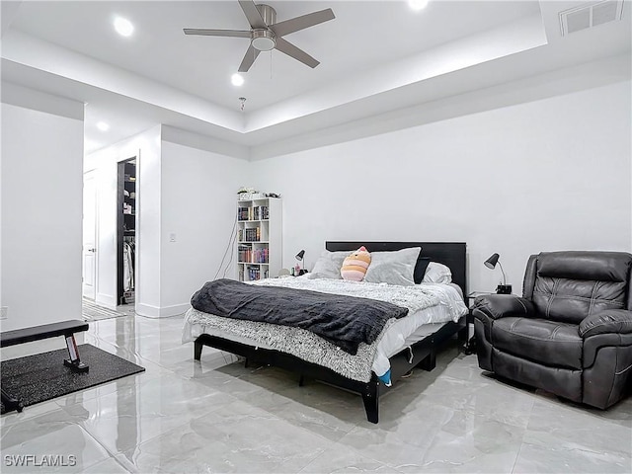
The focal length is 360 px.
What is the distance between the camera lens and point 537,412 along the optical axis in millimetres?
2416

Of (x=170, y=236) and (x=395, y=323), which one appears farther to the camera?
(x=170, y=236)

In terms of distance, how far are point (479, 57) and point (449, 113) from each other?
0.84 m

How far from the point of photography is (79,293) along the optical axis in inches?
177

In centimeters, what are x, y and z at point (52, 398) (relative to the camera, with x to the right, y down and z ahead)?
(-189, 116, 261)

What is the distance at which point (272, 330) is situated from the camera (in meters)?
2.76

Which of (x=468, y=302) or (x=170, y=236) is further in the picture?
(x=170, y=236)

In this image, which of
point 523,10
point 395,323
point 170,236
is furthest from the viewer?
point 170,236

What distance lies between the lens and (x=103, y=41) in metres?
3.62

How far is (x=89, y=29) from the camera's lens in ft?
11.2

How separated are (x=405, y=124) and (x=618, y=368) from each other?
3310 millimetres

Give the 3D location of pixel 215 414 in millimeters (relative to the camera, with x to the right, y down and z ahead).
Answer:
(-660, 1167, 2395)

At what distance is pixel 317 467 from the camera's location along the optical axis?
1.83 metres

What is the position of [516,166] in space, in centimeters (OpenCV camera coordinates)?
(210, -74, 379)

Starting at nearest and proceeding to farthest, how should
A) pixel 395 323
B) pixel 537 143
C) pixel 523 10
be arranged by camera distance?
1. pixel 395 323
2. pixel 523 10
3. pixel 537 143

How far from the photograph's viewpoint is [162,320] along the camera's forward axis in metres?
5.13

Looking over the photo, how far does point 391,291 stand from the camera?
10.4ft

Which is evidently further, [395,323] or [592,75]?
[592,75]

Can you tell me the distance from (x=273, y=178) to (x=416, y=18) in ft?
11.4

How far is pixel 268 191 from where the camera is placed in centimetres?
623

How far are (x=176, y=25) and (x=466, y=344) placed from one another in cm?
426

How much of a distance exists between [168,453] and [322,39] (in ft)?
11.9

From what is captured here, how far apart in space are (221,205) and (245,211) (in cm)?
41
